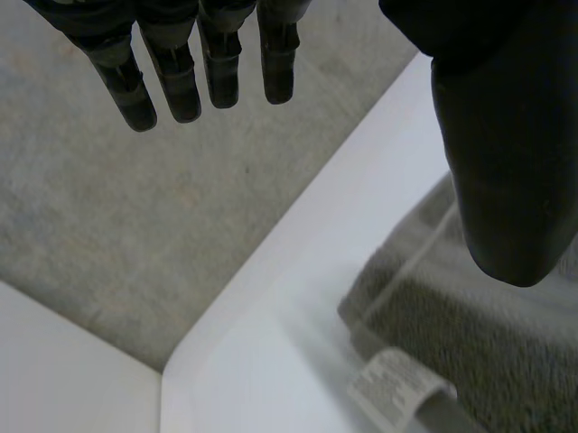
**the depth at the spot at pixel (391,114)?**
approximately 57.3 cm

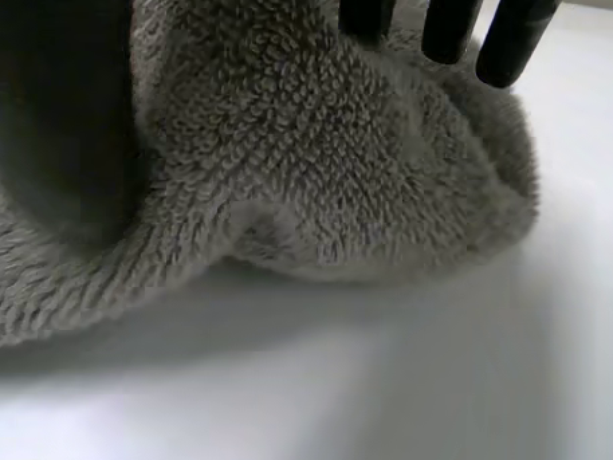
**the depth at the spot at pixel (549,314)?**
approximately 25.4 cm

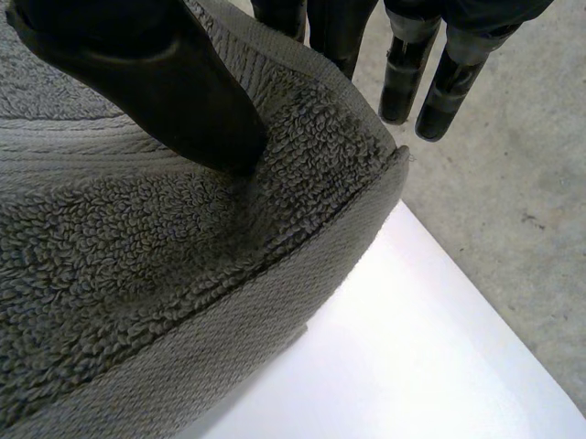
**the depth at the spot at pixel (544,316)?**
approximately 44.9 cm

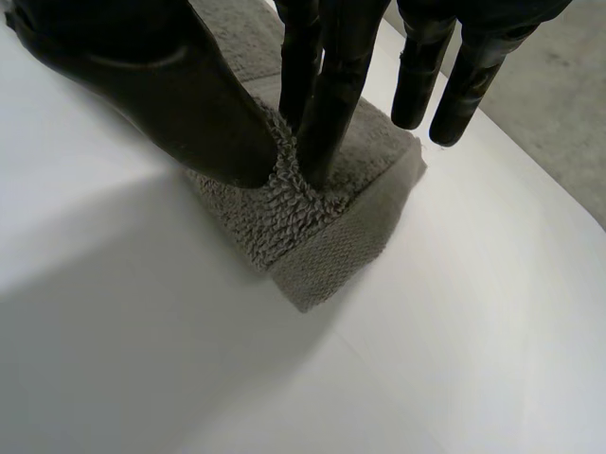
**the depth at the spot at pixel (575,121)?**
approximately 51.3 cm

